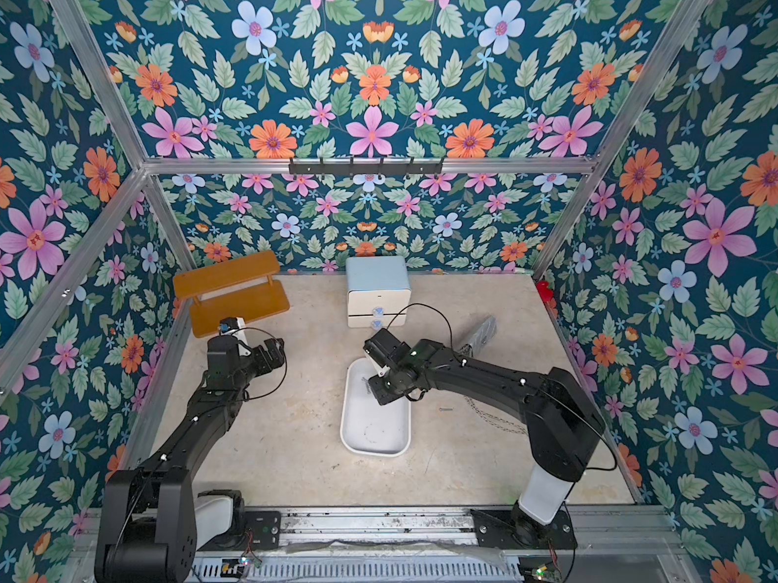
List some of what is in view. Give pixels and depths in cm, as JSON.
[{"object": "red strawberry toy", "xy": [546, 293], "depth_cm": 119.5}, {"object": "orange wooden shelf", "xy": [270, 298], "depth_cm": 116.1}, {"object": "black hook rail", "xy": [321, 168], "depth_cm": 93.3}]
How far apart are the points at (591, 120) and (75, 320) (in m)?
1.26
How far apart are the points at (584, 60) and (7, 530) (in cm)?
141.7
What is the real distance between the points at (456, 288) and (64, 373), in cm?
105.5
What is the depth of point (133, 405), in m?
0.95
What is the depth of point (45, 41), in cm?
67.1
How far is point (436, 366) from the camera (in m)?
0.60
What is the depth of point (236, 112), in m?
0.86
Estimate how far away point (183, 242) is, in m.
1.16
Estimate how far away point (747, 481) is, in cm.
62.1
